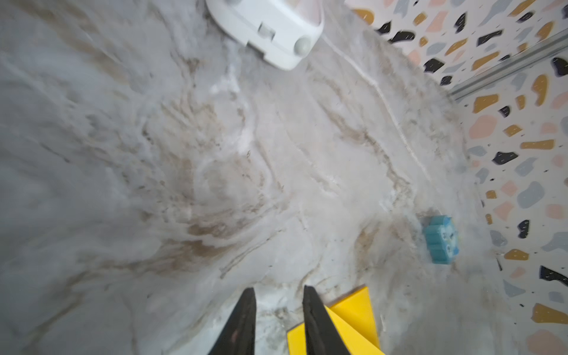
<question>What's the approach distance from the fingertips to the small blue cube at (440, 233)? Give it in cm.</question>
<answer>Looks like 15.5 centimeters.</answer>
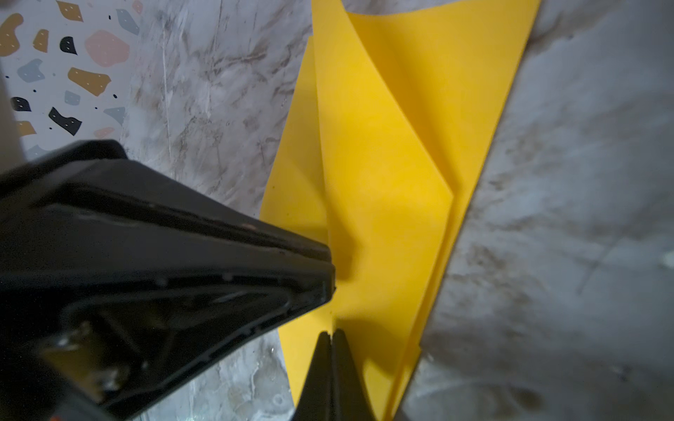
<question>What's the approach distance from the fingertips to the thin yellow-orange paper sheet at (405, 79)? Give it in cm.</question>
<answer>Looks like 3.3 centimeters.</answer>
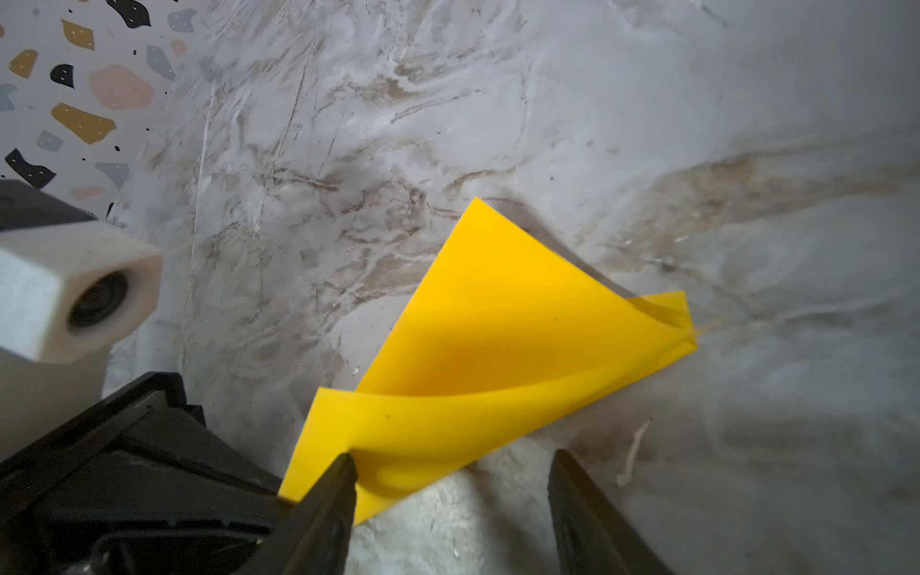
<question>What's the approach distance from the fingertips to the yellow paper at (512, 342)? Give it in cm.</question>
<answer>Looks like 2.6 centimeters.</answer>
